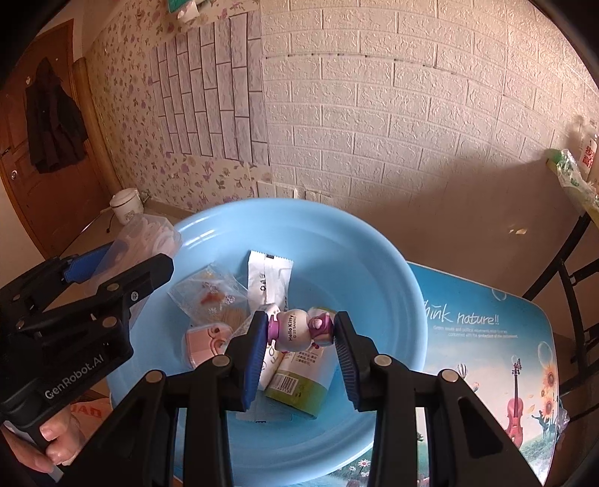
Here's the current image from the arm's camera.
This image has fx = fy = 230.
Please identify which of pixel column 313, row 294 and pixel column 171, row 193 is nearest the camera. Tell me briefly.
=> Pixel column 313, row 294, by the look of it.
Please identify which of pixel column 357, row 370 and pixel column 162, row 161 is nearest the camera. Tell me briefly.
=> Pixel column 357, row 370, by the look of it.
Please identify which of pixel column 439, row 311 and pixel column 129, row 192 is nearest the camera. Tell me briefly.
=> Pixel column 439, row 311, by the look of it.
